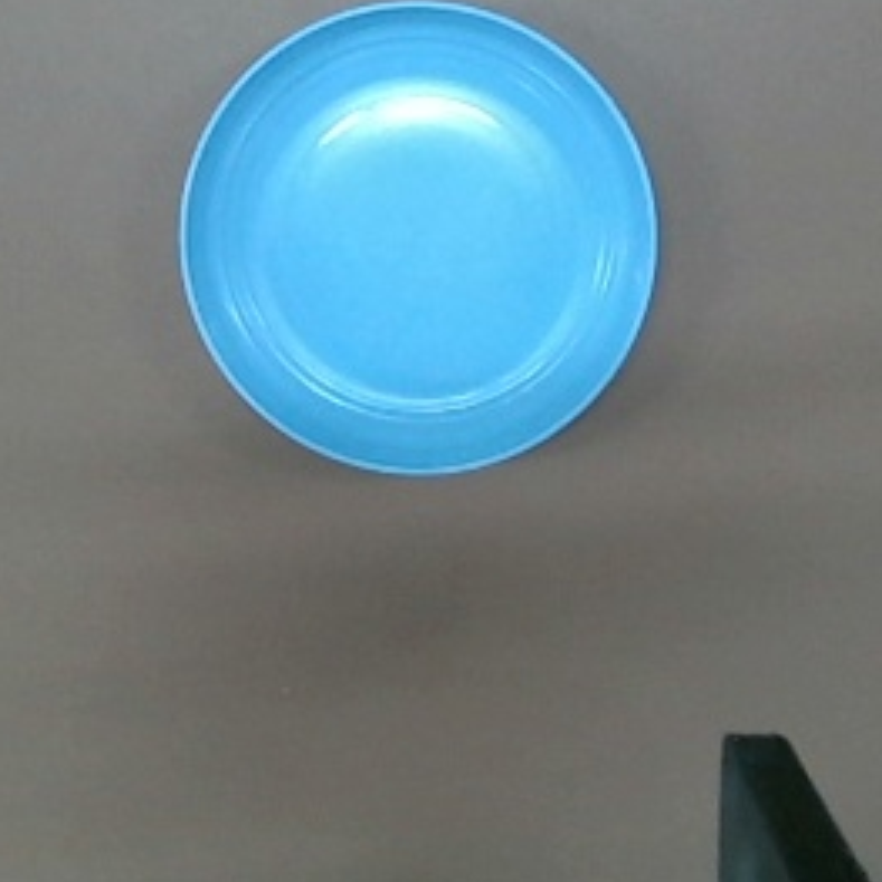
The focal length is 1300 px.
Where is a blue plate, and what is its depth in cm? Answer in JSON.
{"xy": [420, 236], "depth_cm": 55.5}
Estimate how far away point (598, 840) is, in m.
0.593
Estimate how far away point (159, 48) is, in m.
0.558
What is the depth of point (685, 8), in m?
0.548
